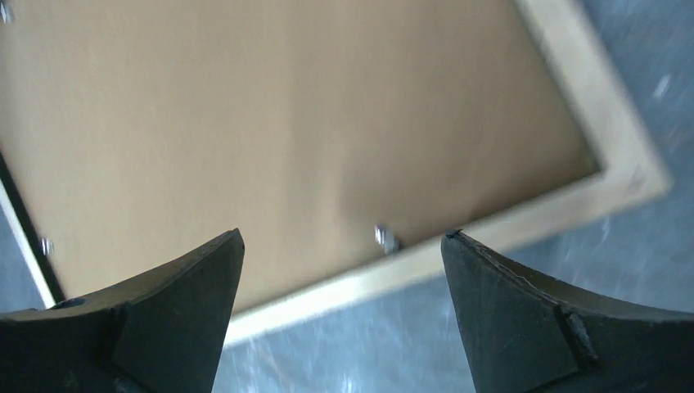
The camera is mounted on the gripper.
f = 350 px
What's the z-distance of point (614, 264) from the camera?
About 0.154 m from the camera.
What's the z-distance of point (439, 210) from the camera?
About 0.181 m from the camera.
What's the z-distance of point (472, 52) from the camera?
About 0.163 m from the camera.
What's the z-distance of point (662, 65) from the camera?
About 0.137 m from the camera.
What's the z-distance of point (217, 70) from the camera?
About 0.224 m from the camera.
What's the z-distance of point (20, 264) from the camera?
About 0.332 m from the camera.
